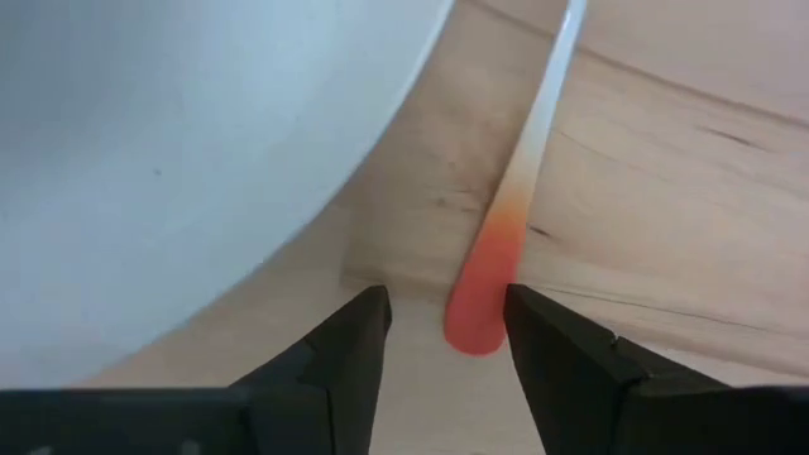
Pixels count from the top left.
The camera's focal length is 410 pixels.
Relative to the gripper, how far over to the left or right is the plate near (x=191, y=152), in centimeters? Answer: 6.0 cm left
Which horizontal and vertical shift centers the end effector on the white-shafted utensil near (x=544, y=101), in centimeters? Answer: 2.6 cm right, then 4.9 cm up
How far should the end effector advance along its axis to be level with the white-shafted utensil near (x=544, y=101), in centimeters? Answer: 1.7 cm
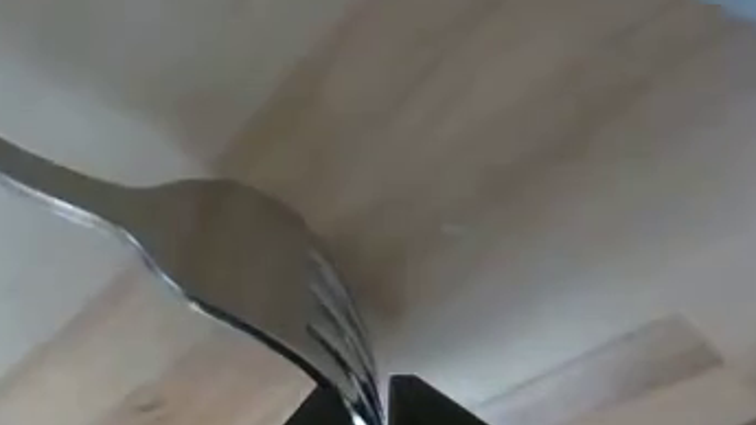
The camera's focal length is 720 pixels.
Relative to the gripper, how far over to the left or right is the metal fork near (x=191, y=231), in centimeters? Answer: 2.4 cm left
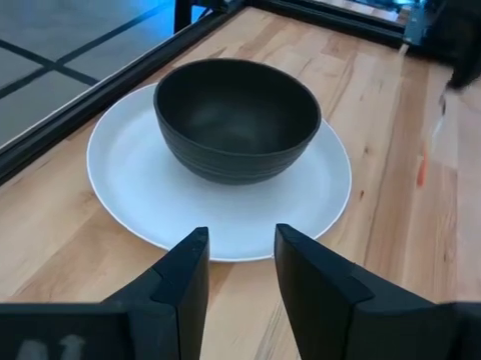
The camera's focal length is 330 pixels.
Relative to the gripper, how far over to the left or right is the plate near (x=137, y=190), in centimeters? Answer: 7.8 cm left
